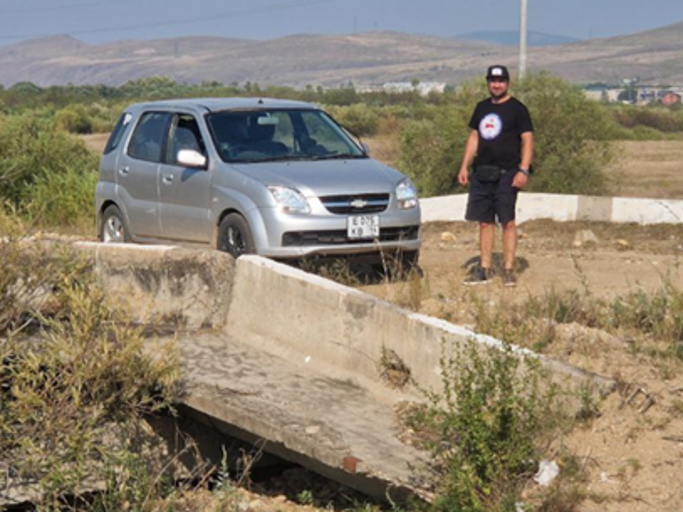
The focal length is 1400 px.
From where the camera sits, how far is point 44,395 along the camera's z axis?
7.93 m

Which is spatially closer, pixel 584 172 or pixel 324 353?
pixel 324 353

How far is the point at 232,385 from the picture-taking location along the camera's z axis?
352 inches

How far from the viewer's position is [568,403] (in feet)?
25.2

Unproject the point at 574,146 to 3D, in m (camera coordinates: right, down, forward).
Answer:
(3.60, -1.68, 21.51)

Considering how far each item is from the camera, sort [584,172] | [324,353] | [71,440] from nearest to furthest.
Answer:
[71,440]
[324,353]
[584,172]

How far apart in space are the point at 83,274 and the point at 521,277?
4.81 meters

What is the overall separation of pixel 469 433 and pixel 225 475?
1.69m

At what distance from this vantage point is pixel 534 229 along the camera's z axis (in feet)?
57.4

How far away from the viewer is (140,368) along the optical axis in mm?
8181

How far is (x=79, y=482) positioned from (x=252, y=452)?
1118 mm

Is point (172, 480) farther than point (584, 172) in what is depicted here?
No

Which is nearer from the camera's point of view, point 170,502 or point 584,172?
point 170,502

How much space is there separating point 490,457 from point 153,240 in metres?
6.94

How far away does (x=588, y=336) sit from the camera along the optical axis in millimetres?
9125

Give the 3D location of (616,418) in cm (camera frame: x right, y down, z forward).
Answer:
(152, 90, 772)

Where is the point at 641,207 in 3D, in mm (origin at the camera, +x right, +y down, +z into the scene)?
(3785, -614, 17544)

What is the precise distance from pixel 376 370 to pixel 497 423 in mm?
1964

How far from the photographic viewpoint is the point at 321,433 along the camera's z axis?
791 centimetres

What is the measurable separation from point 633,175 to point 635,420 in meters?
24.9

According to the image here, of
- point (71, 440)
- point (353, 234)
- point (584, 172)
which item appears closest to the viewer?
point (71, 440)

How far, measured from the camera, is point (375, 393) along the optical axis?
8786mm

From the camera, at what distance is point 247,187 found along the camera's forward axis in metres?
11.9
